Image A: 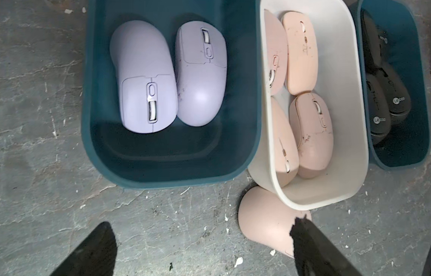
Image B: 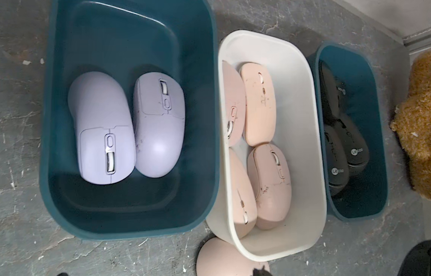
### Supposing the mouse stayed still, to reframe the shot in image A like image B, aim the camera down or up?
up

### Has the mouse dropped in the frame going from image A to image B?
yes

